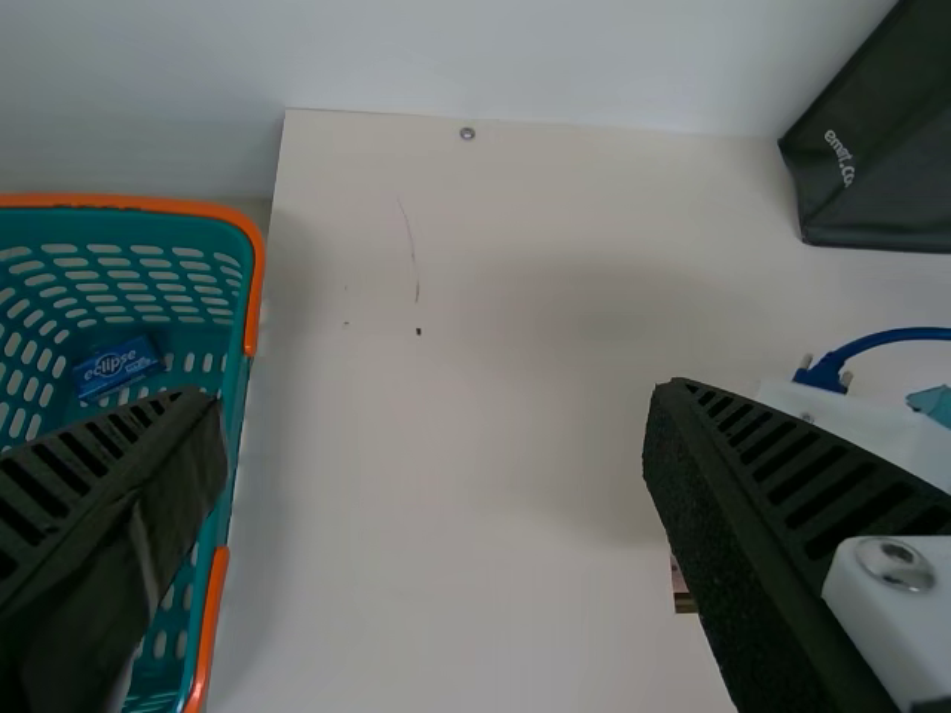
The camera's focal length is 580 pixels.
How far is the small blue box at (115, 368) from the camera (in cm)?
56.5
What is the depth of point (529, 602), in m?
0.401
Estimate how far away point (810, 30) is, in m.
0.513
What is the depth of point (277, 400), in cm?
43.6
